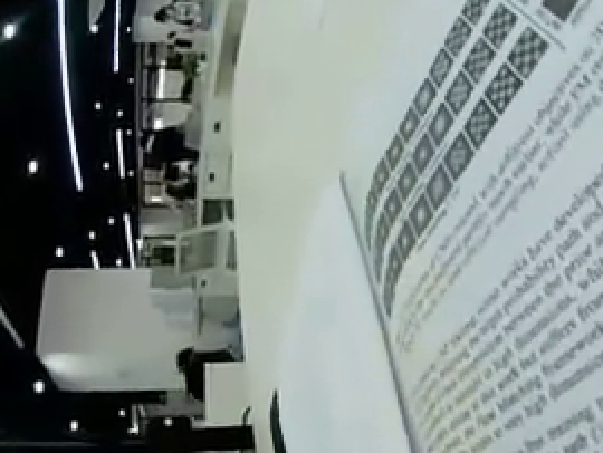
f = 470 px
[request] Is it the surface at (x=595, y=94) or the surface at (x=85, y=304) that's closer to the camera?
Options: the surface at (x=595, y=94) | the surface at (x=85, y=304)
[reply] the surface at (x=595, y=94)
[request] how far apart the surface at (x=512, y=416) and the surface at (x=126, y=284)
Options: 2.4 m | 4.7 m | 1.2 m
[reply] 4.7 m
[request] Which is closer to the camera if you compare the surface at (x=512, y=416) and the surface at (x=197, y=228)?
Options: the surface at (x=197, y=228) | the surface at (x=512, y=416)
[reply] the surface at (x=512, y=416)
